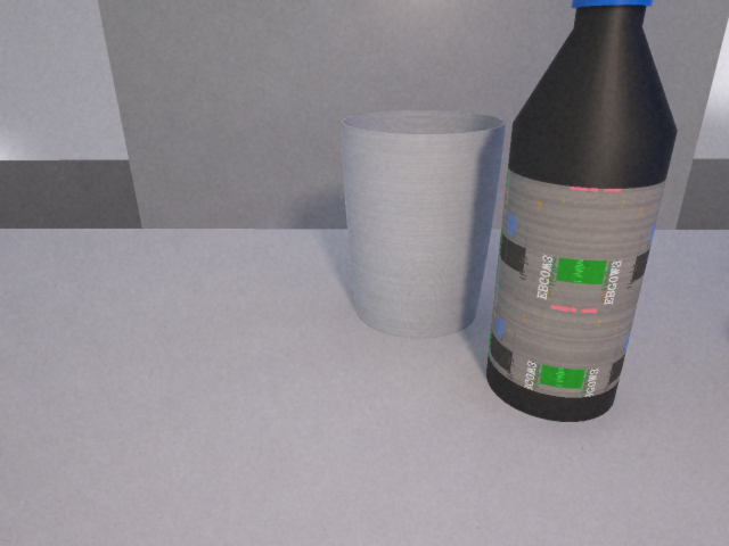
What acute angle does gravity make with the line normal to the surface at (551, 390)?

89°

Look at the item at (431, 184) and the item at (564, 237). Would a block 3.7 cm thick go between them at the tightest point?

no

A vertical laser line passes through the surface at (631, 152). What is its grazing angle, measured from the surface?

0°

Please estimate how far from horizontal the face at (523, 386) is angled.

89°

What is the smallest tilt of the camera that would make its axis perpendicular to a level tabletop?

66°

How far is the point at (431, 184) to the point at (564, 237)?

8.4 cm

